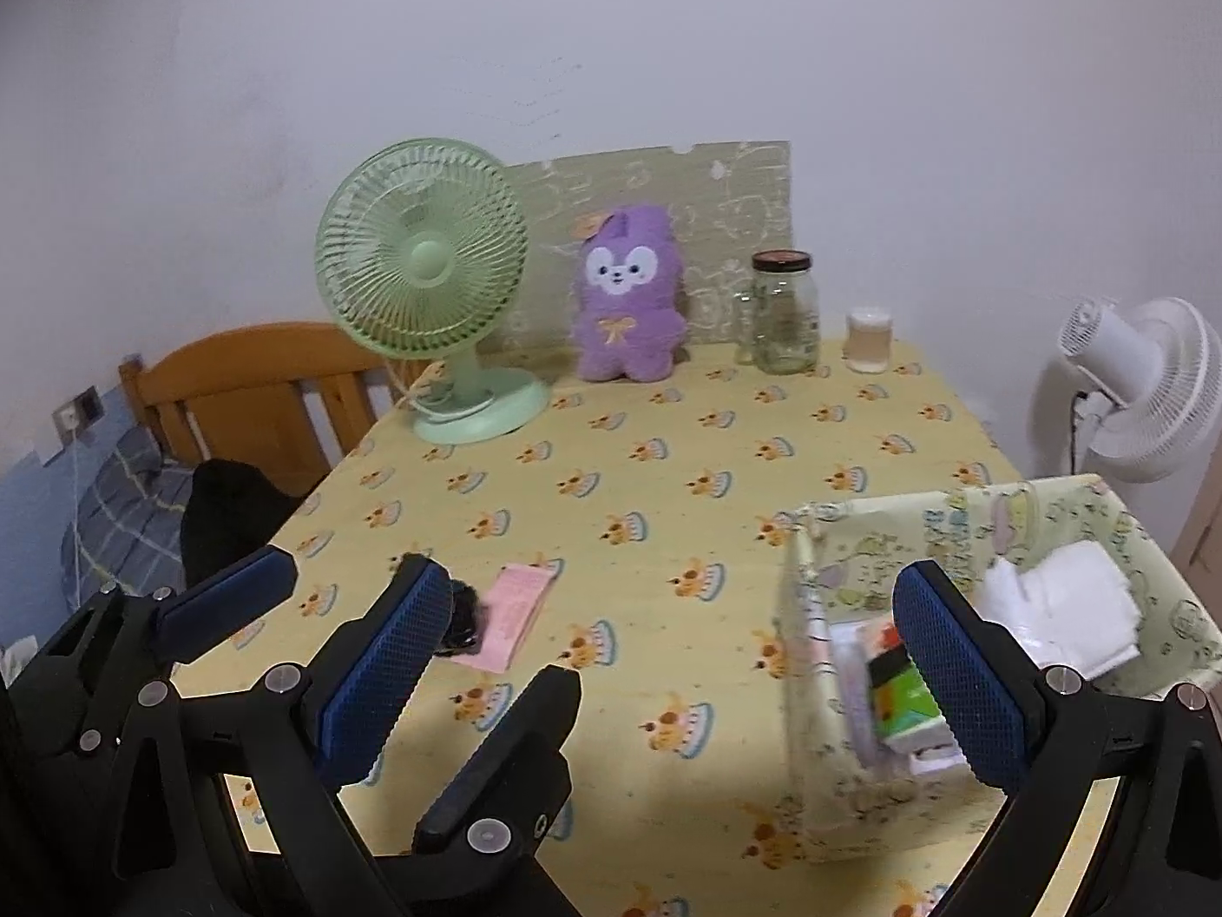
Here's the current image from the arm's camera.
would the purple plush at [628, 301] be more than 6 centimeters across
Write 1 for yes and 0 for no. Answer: 1
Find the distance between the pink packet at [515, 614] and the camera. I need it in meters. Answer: 0.327
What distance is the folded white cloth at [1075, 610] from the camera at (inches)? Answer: 7.1
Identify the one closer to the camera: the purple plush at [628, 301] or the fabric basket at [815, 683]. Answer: fabric basket
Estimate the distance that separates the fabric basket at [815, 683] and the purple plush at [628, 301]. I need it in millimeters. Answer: 520
